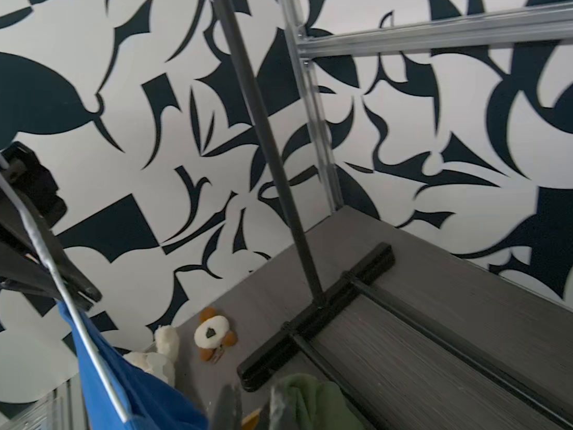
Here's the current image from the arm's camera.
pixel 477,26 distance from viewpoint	46.8 cm
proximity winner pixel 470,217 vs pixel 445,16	Pixel 445,16
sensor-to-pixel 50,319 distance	68.4 cm
